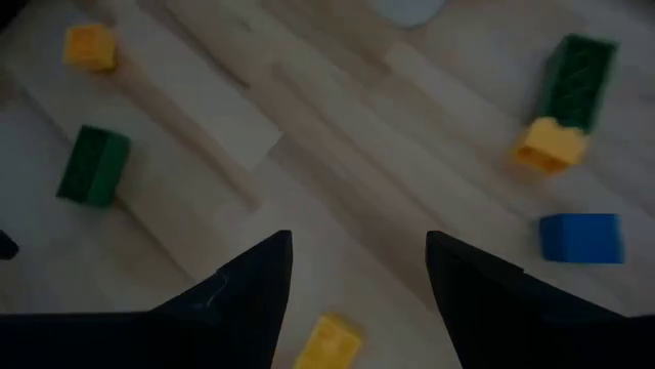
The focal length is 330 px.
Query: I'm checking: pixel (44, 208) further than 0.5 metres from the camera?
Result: no
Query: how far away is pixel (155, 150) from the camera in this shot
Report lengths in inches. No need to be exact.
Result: 11 inches
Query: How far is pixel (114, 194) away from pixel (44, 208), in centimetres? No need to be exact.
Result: 7 centimetres
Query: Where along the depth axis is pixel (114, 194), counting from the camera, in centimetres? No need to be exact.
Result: 29 centimetres
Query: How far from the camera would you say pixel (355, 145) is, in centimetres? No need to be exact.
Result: 26 centimetres
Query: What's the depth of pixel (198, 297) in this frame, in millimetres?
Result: 63 millimetres
